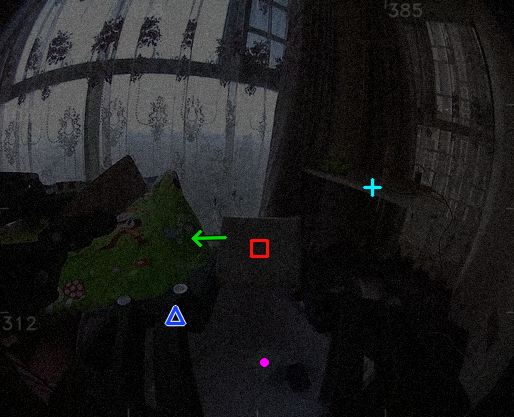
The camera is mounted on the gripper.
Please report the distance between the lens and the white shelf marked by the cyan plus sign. about 673mm
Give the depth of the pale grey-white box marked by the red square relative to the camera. about 107mm
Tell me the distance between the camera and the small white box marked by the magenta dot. about 253mm
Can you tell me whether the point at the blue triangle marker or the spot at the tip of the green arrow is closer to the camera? the point at the blue triangle marker
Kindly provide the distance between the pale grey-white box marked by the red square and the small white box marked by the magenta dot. about 285mm
